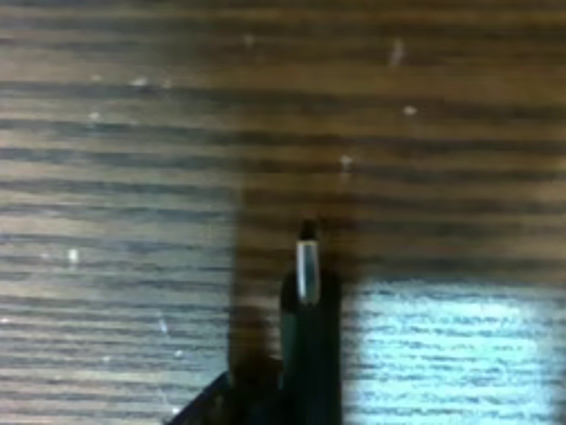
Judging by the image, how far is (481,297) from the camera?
0.292 ft

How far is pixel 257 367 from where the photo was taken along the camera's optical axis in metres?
0.101

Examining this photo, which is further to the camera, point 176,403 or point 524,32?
point 176,403

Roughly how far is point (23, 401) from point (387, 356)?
2.01 inches

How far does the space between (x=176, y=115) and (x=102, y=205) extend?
0.052ft

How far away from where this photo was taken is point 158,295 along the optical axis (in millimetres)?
98

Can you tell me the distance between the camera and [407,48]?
2.95 inches

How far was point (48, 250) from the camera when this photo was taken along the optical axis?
0.320ft

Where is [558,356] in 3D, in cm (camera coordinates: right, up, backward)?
(3.5, -1.9, -9.1)

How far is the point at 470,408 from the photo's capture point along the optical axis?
3.86 inches

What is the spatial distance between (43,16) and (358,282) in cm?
4.6

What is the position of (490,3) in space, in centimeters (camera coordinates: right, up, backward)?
(2.1, 2.1, -7.1)

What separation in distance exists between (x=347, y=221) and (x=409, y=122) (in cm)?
1.5

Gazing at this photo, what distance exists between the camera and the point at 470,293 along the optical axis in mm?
89

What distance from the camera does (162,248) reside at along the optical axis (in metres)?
0.094

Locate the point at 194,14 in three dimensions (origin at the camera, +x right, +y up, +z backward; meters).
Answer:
(-0.009, 0.021, -0.078)

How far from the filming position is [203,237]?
0.303 feet

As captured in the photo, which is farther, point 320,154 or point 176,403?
point 176,403

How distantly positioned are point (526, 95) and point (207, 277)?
4.5 cm

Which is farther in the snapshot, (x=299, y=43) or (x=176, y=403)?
(x=176, y=403)
